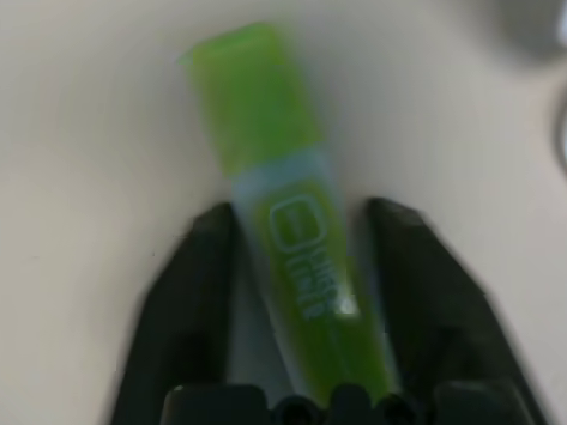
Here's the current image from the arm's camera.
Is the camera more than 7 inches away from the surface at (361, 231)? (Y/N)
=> N.
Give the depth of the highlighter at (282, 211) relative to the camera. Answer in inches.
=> 4.0 inches.
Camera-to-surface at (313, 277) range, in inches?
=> 3.9 inches.
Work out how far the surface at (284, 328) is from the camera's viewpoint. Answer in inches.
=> 4.0 inches.
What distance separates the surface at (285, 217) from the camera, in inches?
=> 4.0 inches.
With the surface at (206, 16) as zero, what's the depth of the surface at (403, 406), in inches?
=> -2.0 inches.
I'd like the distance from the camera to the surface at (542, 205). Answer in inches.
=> 4.3 inches.
